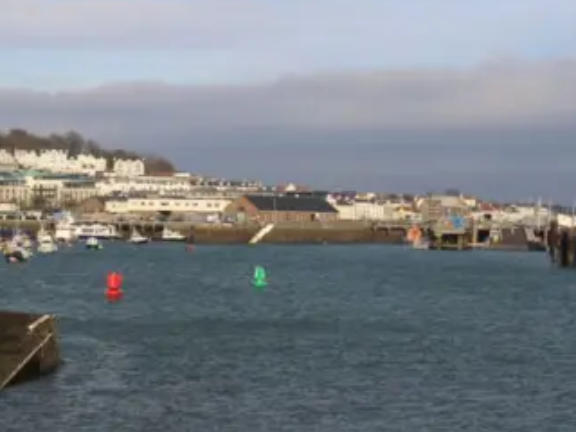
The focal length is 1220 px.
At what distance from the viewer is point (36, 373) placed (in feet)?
101

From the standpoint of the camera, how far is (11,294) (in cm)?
6572

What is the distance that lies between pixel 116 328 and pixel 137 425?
824 inches

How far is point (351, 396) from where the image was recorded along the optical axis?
2944 centimetres

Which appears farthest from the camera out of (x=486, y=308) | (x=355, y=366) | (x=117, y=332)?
(x=486, y=308)

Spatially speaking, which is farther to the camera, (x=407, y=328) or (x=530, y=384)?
(x=407, y=328)

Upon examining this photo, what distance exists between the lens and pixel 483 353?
38867 millimetres

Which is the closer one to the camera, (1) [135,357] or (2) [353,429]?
(2) [353,429]

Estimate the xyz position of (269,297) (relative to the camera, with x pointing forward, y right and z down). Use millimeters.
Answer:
(65443, -1000, 4397)

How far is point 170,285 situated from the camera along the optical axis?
75409mm

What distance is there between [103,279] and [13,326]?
49279 mm

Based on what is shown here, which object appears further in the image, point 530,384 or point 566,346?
point 566,346

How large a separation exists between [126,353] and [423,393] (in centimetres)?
1137

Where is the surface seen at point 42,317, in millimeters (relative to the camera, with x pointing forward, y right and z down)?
(32487, -6421, 2672)

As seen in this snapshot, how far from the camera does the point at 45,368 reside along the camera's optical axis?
1238 inches

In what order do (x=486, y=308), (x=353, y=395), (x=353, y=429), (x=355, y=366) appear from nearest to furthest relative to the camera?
(x=353, y=429), (x=353, y=395), (x=355, y=366), (x=486, y=308)

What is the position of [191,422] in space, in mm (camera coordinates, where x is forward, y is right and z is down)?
(25771, -2016, 4337)

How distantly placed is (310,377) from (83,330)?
14.2 m

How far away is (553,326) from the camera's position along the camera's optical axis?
161ft

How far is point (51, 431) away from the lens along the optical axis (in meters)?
24.1

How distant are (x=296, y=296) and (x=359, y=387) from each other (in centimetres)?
3614

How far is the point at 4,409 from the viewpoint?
25.9m

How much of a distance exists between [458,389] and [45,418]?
35.2 ft
